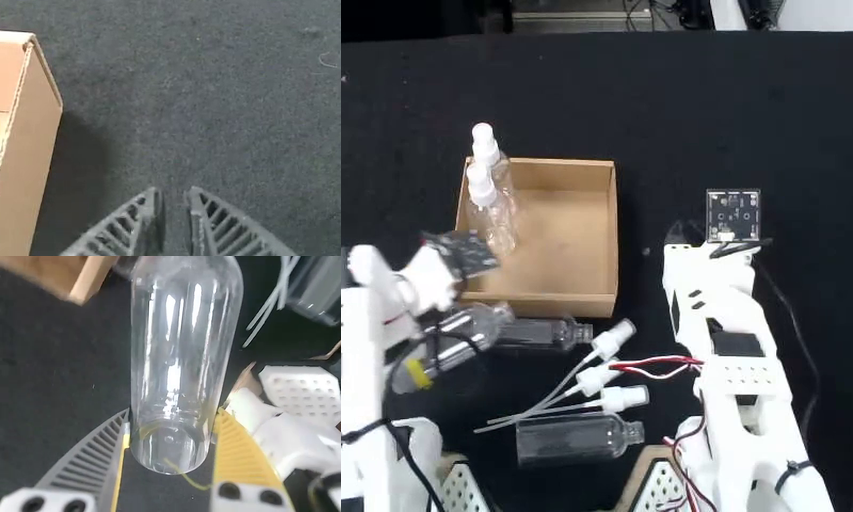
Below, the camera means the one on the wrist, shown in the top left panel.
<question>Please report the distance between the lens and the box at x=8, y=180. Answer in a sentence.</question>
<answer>In this image, the depth of the box at x=8, y=180 is roughly 16 cm.</answer>
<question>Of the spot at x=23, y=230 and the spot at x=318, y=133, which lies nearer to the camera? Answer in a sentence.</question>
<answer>Looking at the spot at x=23, y=230 and the spot at x=318, y=133, the camera sits closer to the spot at x=23, y=230.</answer>
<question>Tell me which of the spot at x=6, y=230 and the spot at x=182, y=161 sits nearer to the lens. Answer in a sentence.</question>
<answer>Looking at the spot at x=6, y=230 and the spot at x=182, y=161, what sits nearer the lens is the spot at x=6, y=230.</answer>
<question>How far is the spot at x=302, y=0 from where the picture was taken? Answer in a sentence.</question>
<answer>From the viewpoint of this photo, the spot at x=302, y=0 is 26 cm away.</answer>
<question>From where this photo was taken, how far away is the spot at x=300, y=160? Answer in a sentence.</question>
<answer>The estimated depth of the spot at x=300, y=160 from the camera is 20 cm.</answer>
